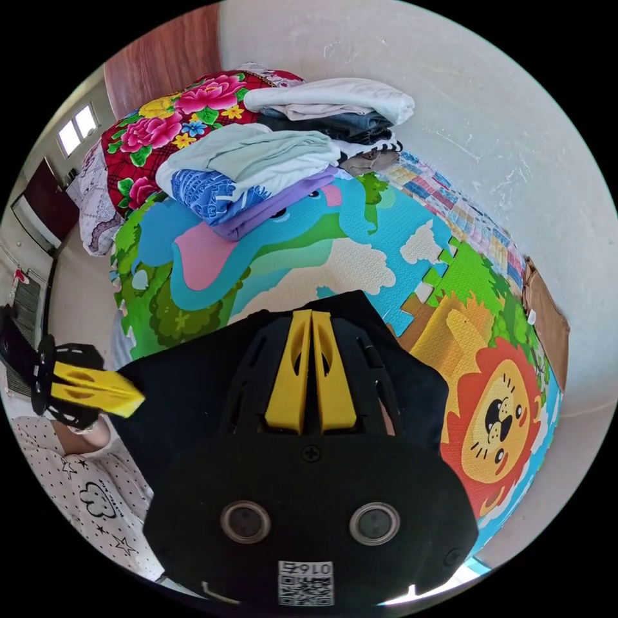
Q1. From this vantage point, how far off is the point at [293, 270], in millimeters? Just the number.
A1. 312

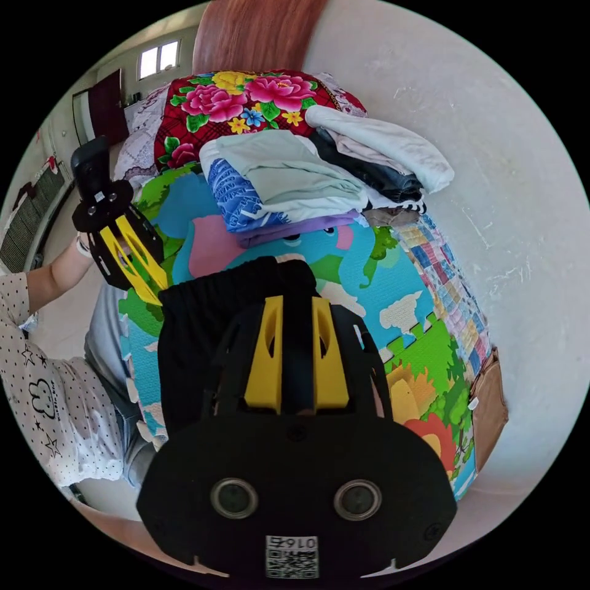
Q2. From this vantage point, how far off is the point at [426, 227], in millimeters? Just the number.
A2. 587

